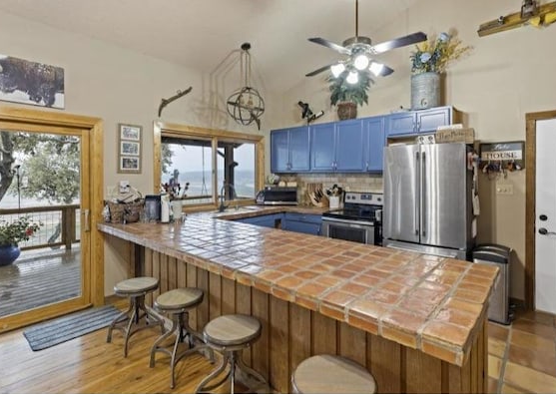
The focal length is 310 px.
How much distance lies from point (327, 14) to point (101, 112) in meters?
2.95

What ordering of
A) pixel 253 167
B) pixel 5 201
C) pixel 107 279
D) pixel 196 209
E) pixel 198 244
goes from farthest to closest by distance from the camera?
pixel 253 167 → pixel 196 209 → pixel 107 279 → pixel 5 201 → pixel 198 244

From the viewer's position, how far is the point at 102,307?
11.2 feet

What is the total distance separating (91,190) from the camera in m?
3.38

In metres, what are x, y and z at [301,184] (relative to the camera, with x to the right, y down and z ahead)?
(0.42, -0.23, 5.38)

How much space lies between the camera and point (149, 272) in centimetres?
316

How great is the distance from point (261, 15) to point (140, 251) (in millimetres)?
3160

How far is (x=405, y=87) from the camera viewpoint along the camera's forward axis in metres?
4.13

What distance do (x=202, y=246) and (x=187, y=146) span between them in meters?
2.60

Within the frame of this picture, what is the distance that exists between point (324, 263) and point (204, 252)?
795mm

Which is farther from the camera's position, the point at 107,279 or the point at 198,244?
the point at 107,279

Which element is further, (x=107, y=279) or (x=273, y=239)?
(x=107, y=279)

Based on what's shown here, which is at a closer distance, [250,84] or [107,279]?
[107,279]

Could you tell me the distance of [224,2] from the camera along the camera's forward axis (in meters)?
3.25

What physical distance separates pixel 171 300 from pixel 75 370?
3.03 feet

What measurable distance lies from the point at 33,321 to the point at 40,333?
31 cm

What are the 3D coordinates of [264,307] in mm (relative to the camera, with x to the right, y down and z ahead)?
(-89, 709, 1969)

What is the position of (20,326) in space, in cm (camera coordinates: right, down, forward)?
(-247, 124, 298)

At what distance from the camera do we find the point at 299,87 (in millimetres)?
5281

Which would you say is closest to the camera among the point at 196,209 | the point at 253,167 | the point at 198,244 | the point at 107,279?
the point at 198,244

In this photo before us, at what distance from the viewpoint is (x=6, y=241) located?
2.98 meters

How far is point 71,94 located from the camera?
3177 millimetres

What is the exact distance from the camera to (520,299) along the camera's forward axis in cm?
336
